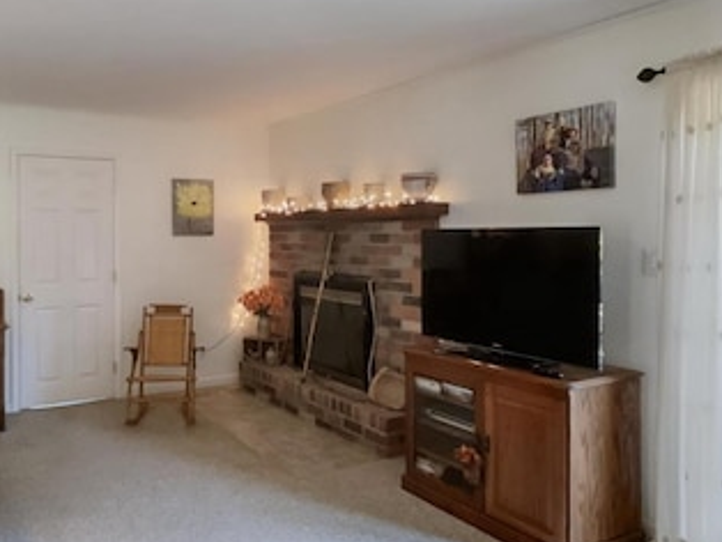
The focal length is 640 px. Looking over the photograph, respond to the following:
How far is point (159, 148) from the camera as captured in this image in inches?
204

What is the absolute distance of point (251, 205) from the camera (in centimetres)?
575

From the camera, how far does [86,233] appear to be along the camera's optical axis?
4.85 m

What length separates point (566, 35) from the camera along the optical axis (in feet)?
11.4

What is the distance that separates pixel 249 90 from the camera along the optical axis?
4331 millimetres

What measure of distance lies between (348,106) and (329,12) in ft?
6.36

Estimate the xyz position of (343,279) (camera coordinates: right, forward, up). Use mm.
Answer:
(-166, 4822, -55)

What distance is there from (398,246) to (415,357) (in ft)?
3.52

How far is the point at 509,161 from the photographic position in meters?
3.76

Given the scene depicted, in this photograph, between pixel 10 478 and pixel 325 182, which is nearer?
pixel 10 478

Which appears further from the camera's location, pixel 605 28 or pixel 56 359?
pixel 56 359

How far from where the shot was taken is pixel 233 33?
3.09 meters

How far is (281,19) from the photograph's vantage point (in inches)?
116

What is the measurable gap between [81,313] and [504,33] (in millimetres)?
3637

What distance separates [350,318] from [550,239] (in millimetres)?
1913

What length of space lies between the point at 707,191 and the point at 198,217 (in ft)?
12.4

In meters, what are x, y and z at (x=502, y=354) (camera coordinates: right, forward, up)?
(0.65, 3.43, -0.41)

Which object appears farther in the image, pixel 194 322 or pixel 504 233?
pixel 194 322

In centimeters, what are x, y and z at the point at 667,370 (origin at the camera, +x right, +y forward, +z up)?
(120, 300, -41)

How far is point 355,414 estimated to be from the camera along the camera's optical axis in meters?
4.29

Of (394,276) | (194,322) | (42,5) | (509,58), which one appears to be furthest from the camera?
(194,322)

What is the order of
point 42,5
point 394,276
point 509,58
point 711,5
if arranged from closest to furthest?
point 42,5
point 711,5
point 509,58
point 394,276

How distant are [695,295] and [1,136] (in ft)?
14.5
